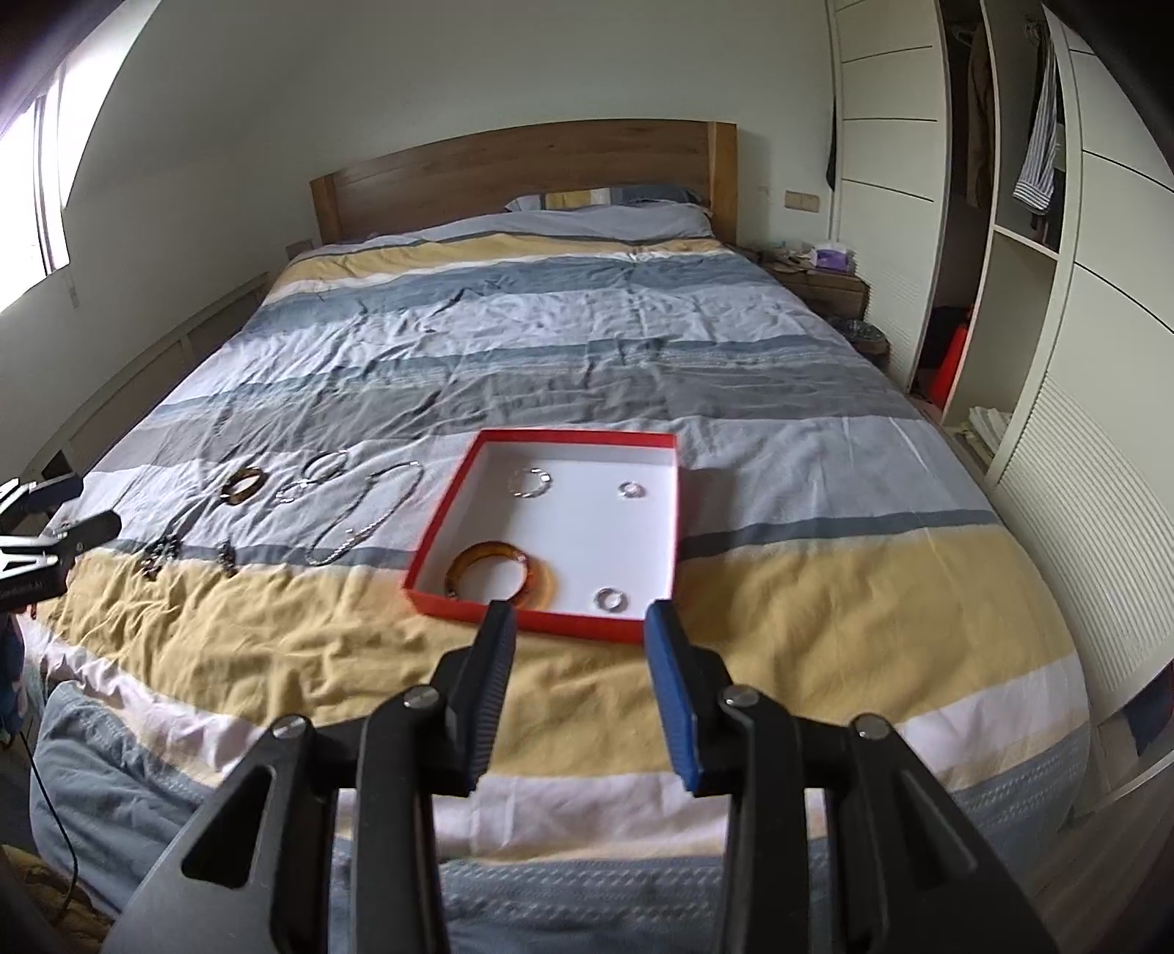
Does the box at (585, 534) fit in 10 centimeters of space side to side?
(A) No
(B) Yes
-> (A) No
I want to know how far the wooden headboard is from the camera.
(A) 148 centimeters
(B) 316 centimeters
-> (A) 148 centimeters
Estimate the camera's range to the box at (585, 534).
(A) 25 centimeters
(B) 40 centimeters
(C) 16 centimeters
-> (B) 40 centimeters
